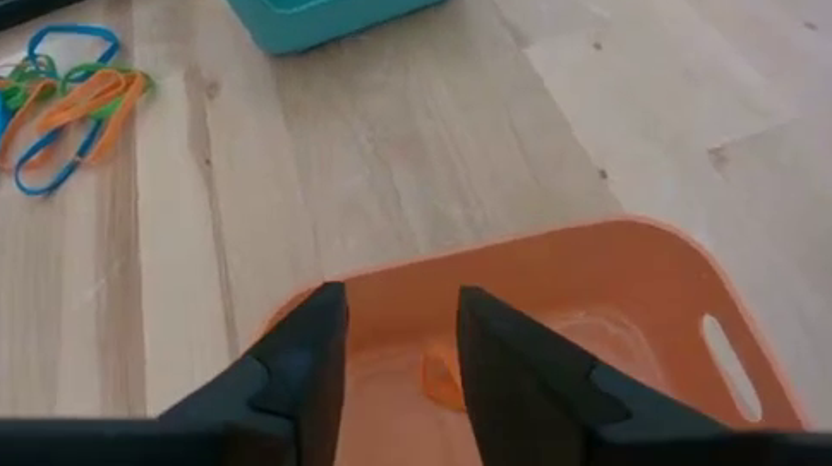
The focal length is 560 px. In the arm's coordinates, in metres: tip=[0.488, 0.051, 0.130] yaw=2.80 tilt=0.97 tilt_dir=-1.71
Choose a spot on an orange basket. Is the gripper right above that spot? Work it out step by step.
Orange basket: at (556, 302)
Spot straight below the gripper: (476, 440)
Gap right in the image ≈ 0.037 m
Gap up in the image ≈ 0.047 m
Image right, in the arm's axes = (cos(yaw), sin(yaw)) = (cos(2.80), sin(2.80)) = (-0.942, 0.335)
Image up, in the arm's axes = (-sin(yaw), cos(yaw)) = (-0.335, -0.942)
Move = gap right × image right + gap up × image up = 0.037 × (-0.942, 0.335) + 0.047 × (-0.335, -0.942) = (-0.051, -0.032) m
New position = tip + move = (0.488, 0.051) + (-0.051, -0.032) = (0.437, 0.019) m
Distance to move = √((-0.051)² + (-0.032)²) = 0.060 m
Lined up (within 0.02 m)? 0.060 ≥ 0.02, so no
